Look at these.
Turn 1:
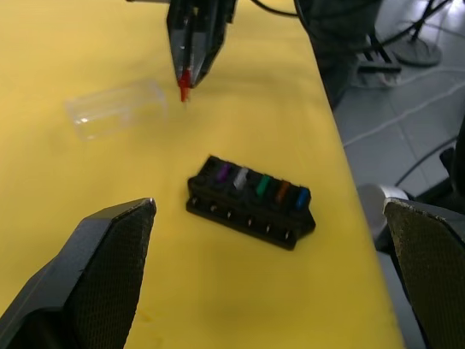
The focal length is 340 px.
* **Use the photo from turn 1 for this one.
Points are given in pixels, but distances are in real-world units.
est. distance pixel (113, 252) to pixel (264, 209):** 17.9 cm.
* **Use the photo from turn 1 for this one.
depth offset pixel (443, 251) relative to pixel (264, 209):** -17.0 cm.
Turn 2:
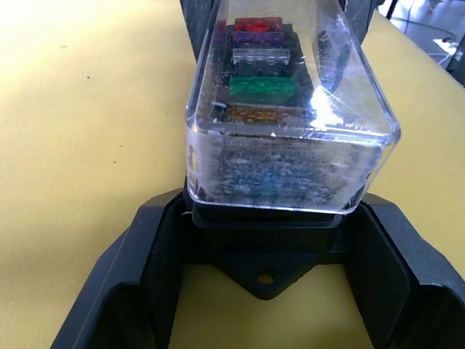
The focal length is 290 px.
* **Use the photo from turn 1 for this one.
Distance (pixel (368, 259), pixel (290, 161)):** 11.3 cm.
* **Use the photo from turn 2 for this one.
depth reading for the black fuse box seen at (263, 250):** 7.6 cm.
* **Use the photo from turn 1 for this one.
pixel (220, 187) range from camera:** 25.1 cm.
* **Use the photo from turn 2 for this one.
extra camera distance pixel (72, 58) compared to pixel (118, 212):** 7.6 cm.
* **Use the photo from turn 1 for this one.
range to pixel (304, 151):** 32.9 cm.
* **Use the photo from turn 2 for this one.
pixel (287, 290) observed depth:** 8.4 cm.
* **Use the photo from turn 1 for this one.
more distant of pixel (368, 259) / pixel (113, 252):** Pixel (368, 259).
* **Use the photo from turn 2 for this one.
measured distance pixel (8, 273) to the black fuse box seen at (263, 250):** 7.9 cm.
